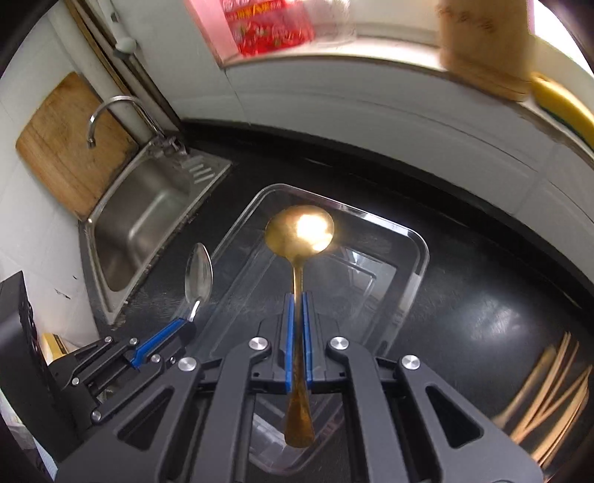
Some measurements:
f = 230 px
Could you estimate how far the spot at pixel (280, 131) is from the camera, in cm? About 34.2 cm.
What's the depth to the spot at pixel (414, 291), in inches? About 7.0 in.
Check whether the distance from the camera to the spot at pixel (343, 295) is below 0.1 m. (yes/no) No.
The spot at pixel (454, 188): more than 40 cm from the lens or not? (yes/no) No.
